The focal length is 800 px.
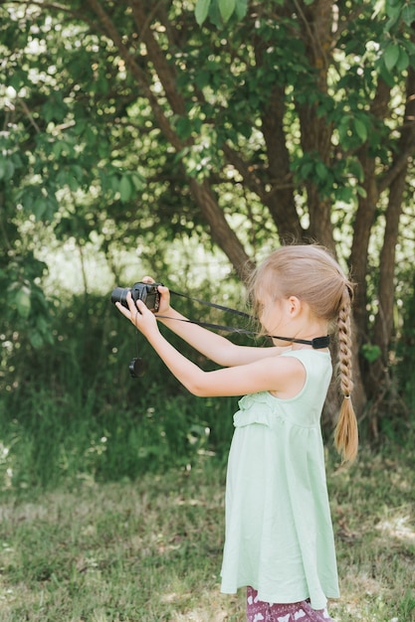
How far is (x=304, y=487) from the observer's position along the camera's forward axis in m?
2.13

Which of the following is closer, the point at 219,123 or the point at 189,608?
the point at 189,608

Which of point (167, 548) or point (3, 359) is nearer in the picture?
point (167, 548)

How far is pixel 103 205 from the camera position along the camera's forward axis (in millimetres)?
5184

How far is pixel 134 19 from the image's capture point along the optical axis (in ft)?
15.1

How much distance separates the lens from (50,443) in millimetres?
4773

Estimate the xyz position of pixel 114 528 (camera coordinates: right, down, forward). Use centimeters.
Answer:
(-44, 103, 379)

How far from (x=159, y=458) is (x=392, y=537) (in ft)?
5.02

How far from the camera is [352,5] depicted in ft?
13.6

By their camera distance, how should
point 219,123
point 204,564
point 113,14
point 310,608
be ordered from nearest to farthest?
point 310,608 → point 204,564 → point 219,123 → point 113,14

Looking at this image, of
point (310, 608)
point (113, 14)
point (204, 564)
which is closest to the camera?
point (310, 608)

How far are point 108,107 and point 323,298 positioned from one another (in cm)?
306

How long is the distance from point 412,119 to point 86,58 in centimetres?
196

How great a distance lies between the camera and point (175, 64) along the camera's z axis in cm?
424

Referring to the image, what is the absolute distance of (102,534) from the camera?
3732 mm

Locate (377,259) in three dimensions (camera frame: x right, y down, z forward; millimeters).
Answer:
(1216, -366, 5703)

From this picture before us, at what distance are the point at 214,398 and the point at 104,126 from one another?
1823 millimetres

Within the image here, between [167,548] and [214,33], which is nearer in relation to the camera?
[167,548]

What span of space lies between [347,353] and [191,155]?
76.6 inches

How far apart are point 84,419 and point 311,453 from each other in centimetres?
305

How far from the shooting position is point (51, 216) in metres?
3.56

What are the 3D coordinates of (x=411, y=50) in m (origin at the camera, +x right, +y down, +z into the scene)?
(0.77, -0.99, 3.01)

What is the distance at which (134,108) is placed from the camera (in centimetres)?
541
